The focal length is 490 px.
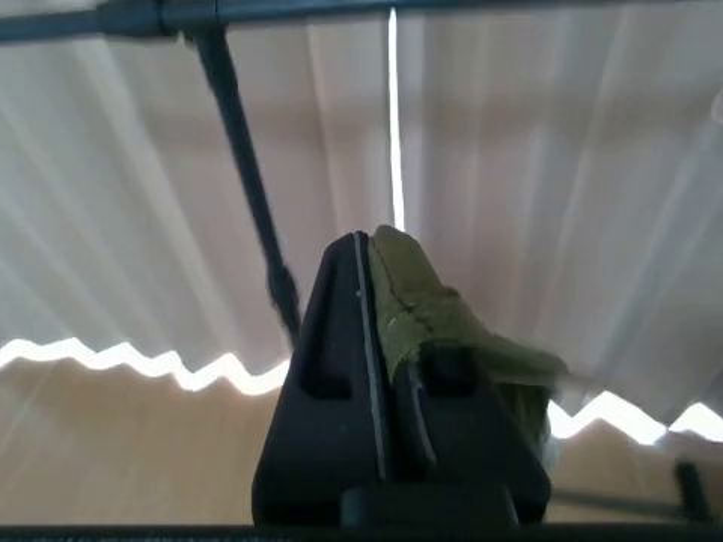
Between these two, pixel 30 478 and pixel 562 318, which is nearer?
pixel 562 318

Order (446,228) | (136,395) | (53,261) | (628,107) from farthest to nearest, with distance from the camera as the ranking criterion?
1. (136,395)
2. (53,261)
3. (446,228)
4. (628,107)

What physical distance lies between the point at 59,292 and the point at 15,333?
0.387 m

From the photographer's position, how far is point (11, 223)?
989 mm

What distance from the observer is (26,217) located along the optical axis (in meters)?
0.964

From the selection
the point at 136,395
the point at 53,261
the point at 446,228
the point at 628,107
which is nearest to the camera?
the point at 628,107

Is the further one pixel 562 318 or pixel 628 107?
pixel 562 318

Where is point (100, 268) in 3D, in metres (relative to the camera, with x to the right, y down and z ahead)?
(-0.593, -0.006, 1.068)

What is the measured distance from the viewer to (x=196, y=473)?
119.2cm

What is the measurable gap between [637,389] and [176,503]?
3.566 feet

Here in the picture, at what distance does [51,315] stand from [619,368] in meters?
1.407

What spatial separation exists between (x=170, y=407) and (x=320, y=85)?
102.5 centimetres

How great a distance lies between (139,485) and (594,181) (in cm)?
121.0

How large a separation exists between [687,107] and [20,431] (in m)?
1.663

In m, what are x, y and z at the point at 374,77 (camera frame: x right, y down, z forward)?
(0.015, -0.248, 0.623)

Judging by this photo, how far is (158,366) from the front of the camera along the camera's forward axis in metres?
1.399

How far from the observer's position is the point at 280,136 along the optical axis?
721 mm

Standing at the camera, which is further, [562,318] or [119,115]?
[562,318]

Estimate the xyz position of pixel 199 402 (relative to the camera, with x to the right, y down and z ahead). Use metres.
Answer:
(-0.448, 0.363, 1.319)

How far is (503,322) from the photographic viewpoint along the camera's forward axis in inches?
37.98

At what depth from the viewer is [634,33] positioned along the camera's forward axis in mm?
566

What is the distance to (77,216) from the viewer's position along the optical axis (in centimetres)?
93.4

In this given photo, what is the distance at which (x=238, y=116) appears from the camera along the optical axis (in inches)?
14.39
